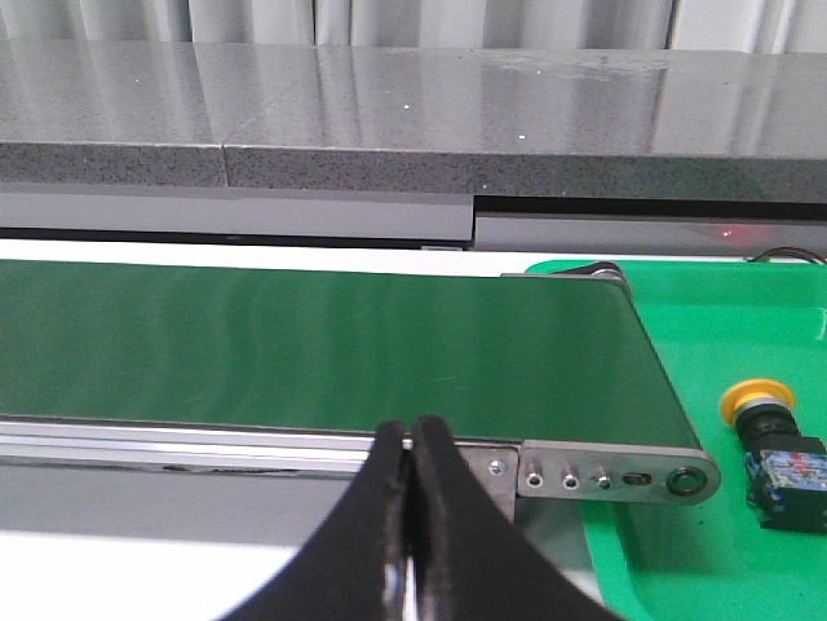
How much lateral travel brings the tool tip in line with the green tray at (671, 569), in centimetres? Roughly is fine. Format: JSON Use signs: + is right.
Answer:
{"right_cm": 11}
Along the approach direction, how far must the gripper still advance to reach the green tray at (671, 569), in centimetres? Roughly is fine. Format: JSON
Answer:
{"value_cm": 13}
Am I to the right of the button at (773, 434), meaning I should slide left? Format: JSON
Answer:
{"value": false}
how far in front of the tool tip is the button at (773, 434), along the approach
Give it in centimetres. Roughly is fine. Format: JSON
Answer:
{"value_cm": 19}
